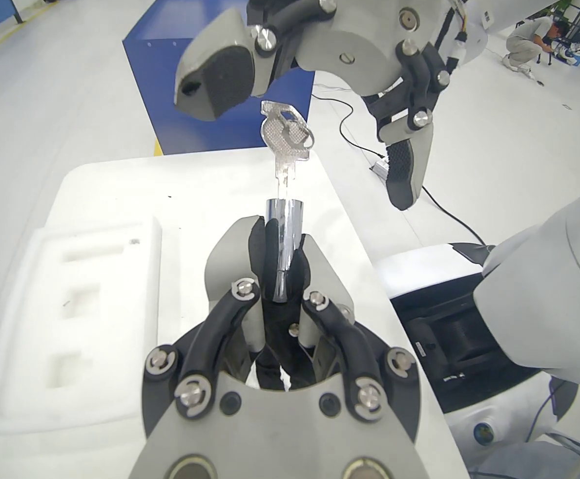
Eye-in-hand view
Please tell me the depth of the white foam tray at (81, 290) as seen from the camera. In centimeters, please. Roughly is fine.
around 32 centimeters
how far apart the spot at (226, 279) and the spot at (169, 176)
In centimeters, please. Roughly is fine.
around 52 centimeters
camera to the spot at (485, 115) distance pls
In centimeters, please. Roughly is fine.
around 215 centimeters
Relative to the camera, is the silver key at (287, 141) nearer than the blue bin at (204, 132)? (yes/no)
yes
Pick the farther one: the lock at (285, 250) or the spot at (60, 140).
the spot at (60, 140)
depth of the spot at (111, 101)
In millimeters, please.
around 1722 millimeters
